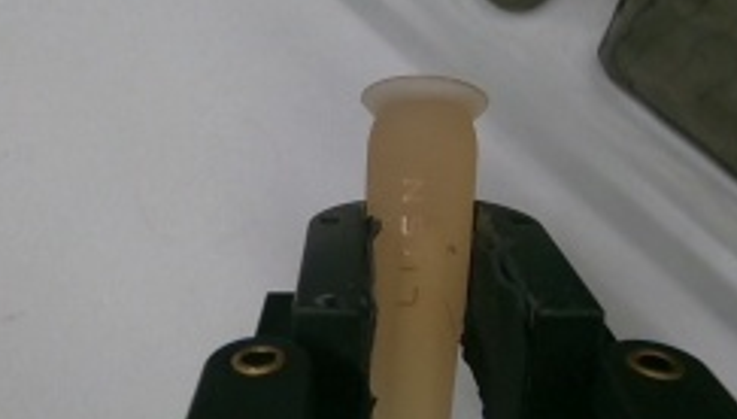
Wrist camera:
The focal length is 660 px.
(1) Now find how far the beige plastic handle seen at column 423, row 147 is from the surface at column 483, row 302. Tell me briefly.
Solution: Looks like 0.022 meters.
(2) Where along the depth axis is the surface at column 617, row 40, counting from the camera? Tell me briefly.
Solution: Somewhere near 0.161 meters.
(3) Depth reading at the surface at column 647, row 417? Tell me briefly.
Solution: Approximately 0.061 meters.
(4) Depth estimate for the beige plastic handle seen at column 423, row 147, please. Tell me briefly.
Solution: Depth: 0.087 meters.
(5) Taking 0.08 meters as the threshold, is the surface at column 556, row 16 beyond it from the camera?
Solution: yes
